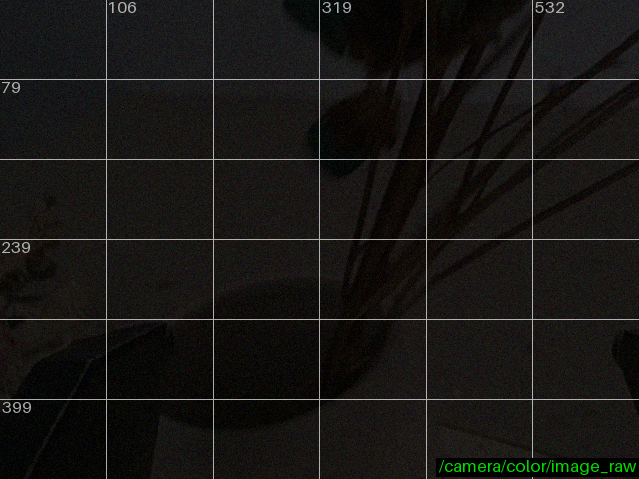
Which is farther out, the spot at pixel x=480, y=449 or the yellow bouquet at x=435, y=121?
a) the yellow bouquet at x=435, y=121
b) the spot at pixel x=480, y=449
b) the spot at pixel x=480, y=449

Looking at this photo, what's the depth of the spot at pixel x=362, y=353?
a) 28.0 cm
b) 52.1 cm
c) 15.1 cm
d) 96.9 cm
c) 15.1 cm

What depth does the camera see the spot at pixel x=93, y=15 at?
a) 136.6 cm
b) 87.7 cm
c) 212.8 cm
b) 87.7 cm

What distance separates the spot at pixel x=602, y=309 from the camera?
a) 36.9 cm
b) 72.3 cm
a) 36.9 cm

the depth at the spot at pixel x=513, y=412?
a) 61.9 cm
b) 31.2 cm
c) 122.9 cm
b) 31.2 cm

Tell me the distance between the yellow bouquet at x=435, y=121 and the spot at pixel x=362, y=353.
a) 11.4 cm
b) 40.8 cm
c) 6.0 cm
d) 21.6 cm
c) 6.0 cm

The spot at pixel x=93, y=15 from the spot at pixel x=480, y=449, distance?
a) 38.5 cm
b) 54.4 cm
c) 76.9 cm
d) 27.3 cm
c) 76.9 cm

